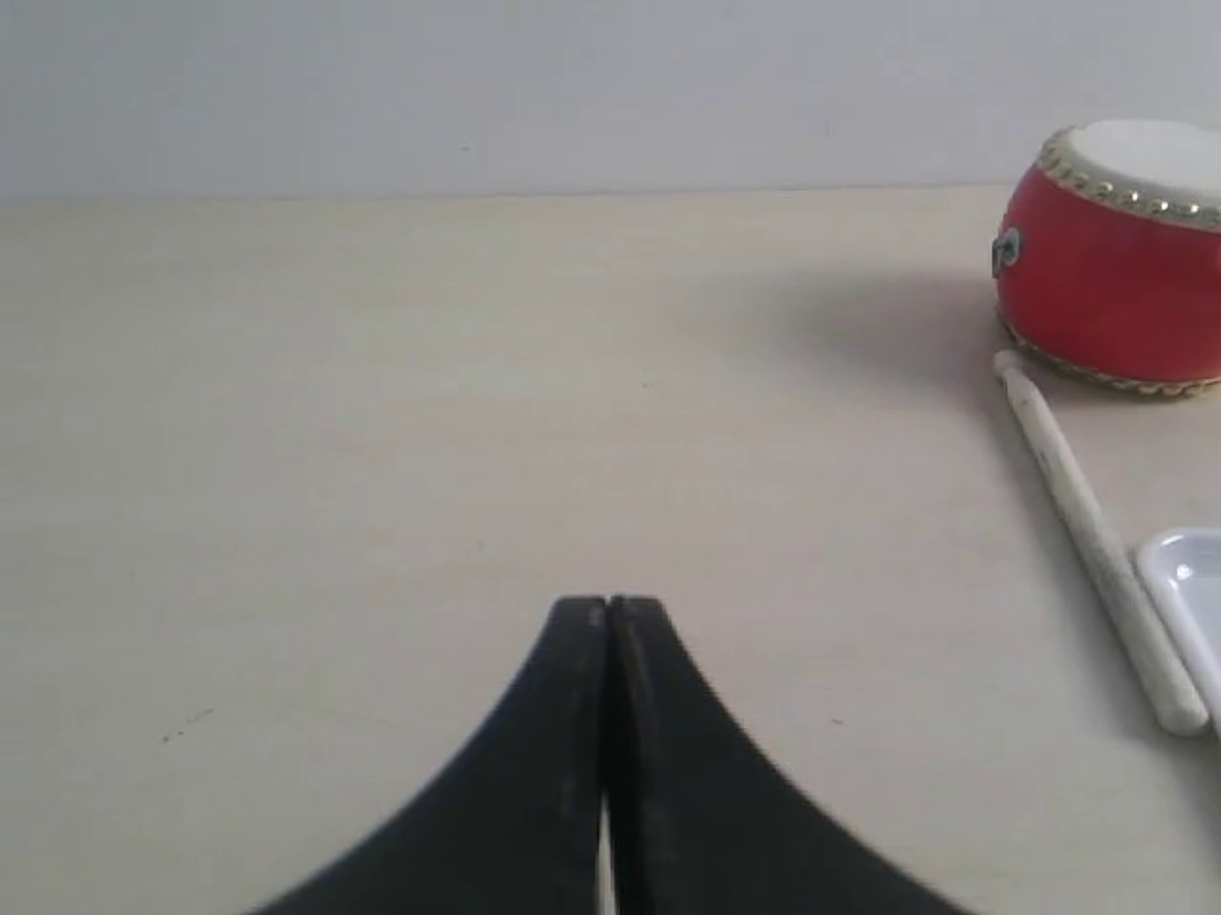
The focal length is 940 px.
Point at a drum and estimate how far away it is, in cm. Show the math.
Location: (1109, 239)
Opposite edges: (1106, 122), (1106, 384)
Size in the image = 384 - 122 = 262 px
True size ~ 13.1 cm
Distance = focal length * true size / size in the image = 940 * 13.1 / 262 = 47.0 cm
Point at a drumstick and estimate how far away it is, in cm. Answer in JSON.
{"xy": [1168, 685], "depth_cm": 32.3}
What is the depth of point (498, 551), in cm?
37.5
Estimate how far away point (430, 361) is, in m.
0.488
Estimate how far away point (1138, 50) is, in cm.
64.6
